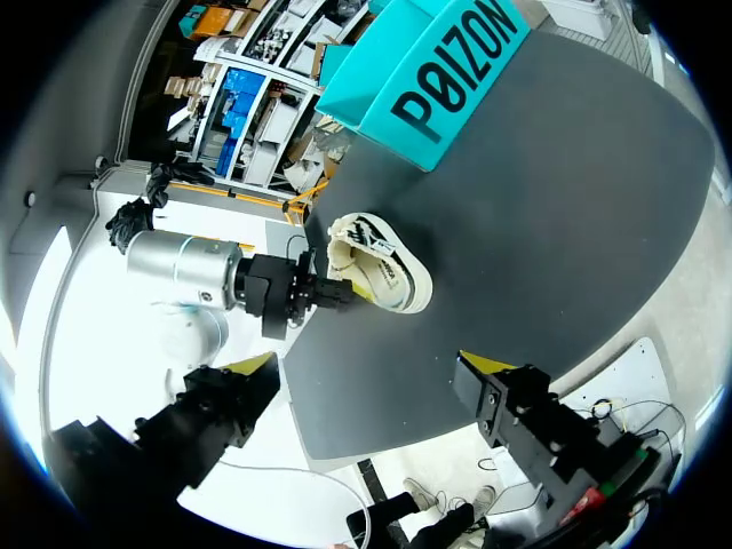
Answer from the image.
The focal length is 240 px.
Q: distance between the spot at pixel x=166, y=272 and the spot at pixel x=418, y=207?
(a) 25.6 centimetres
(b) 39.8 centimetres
(b)
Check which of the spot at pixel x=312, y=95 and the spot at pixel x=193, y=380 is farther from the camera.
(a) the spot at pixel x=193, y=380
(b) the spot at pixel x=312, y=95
(b)
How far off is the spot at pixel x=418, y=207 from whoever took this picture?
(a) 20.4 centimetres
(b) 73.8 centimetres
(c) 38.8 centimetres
(c)
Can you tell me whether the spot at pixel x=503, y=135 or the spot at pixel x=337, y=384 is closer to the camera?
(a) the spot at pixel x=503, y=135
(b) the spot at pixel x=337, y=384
(a)
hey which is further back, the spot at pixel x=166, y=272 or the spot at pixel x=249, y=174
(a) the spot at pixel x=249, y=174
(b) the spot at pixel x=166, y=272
(a)
